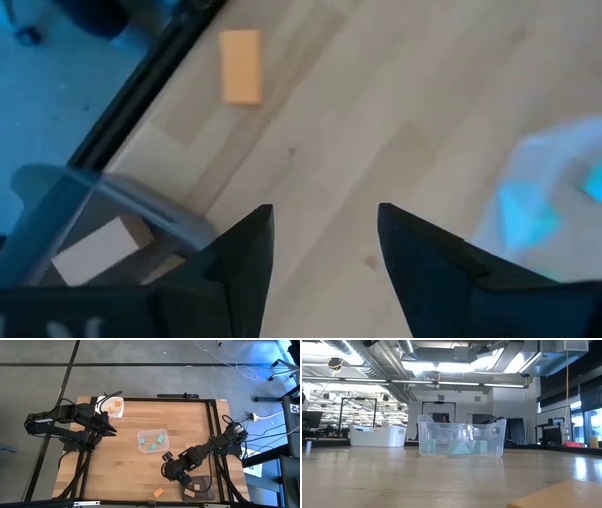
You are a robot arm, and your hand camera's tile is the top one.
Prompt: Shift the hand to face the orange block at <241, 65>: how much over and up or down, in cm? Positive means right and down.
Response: [-6.2, -4.6]

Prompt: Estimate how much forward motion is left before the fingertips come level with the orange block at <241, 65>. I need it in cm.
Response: 18.2

